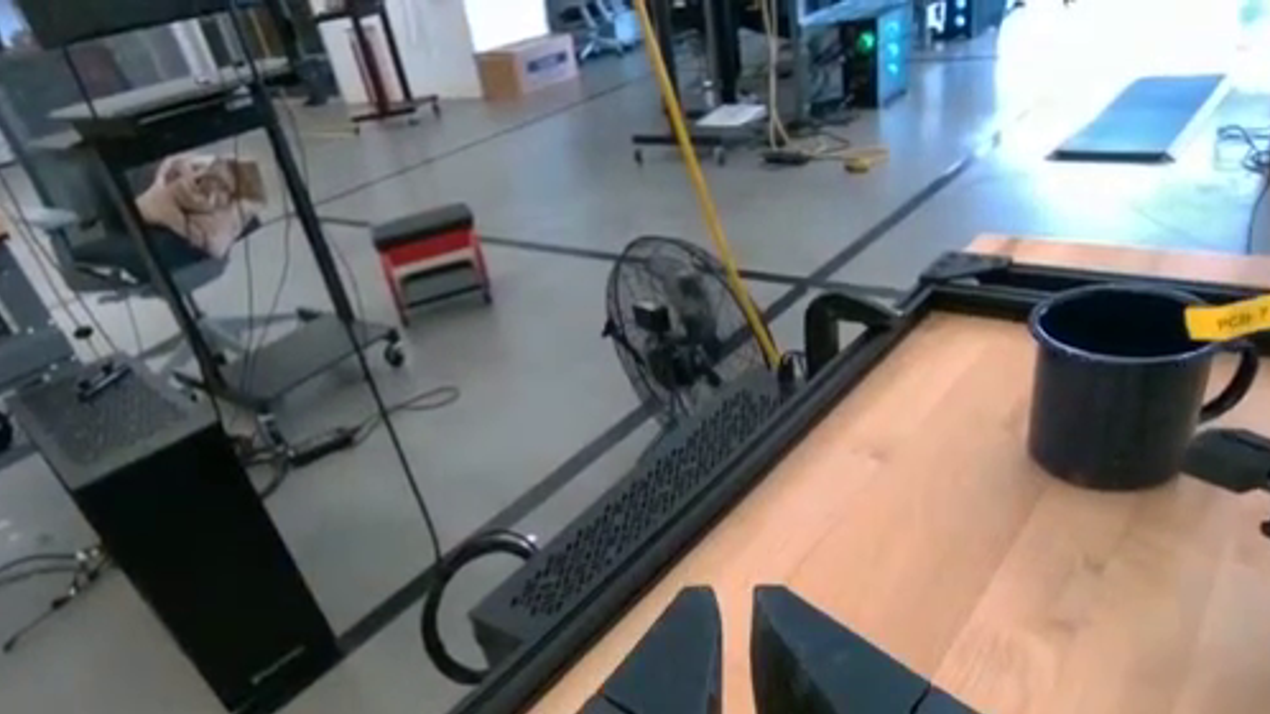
> How wide is the black mug from the gripper's point of view?
13.2 cm
